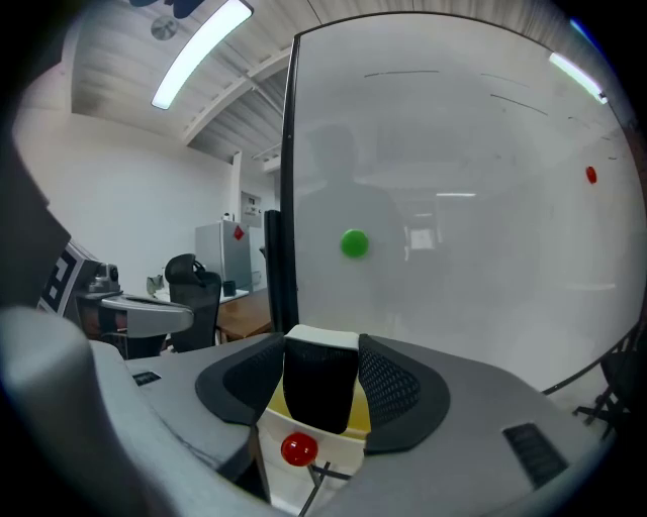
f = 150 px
which farther pixel (228,163) vs pixel (345,296) - pixel (228,163)
pixel (353,210) to pixel (244,217) dist - 2965 millimetres
pixel (269,203) range from camera - 3213 millimetres
lens-to-pixel (392,229) distance - 159 millimetres
pixel (353,210) or pixel (244,217) in front - pixel (353,210)
